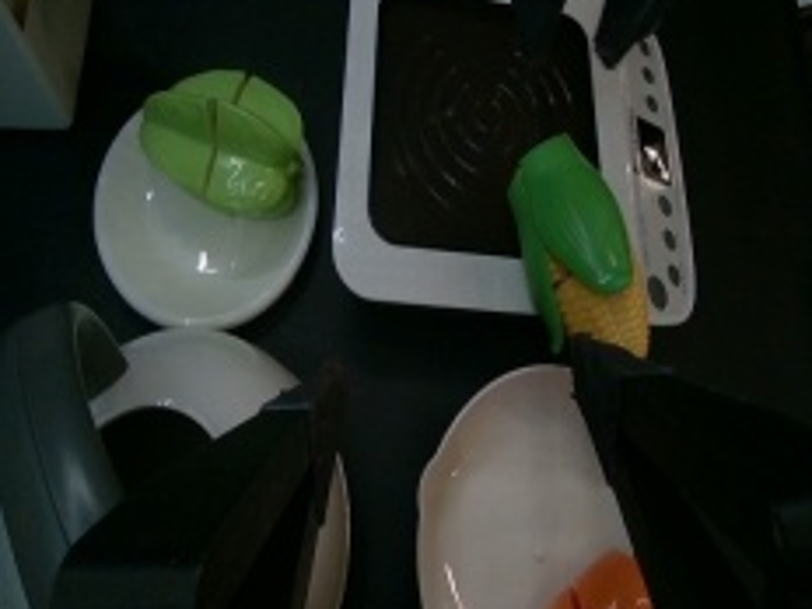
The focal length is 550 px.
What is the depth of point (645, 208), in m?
0.295
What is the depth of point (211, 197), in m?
0.242
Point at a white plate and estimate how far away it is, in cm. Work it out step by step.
Location: (180, 260)
Endpoints: (96, 208), (306, 248)
Size in the image = sqrt((306 - 96)**2 + (248 - 208)**2) = 214 px
True size ~ 9.5 cm
Depth = focal length * true size / size in the image = 550 * 9.5 / 214 = 24.4 cm
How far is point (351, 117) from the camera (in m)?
0.262
